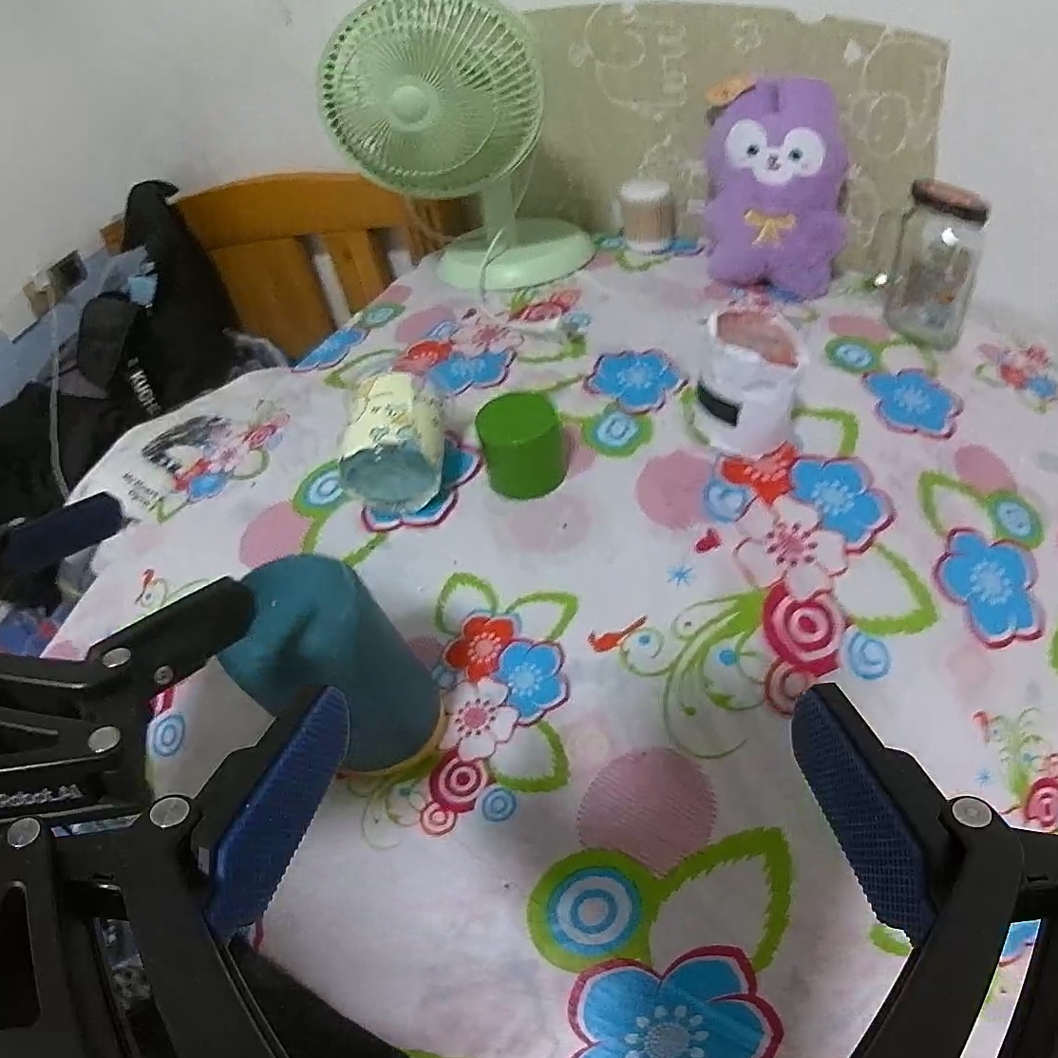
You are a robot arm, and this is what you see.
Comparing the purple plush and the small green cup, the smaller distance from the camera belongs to the small green cup.
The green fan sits 35.7 centimeters from the camera.
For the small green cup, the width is 4.7 centimeters.
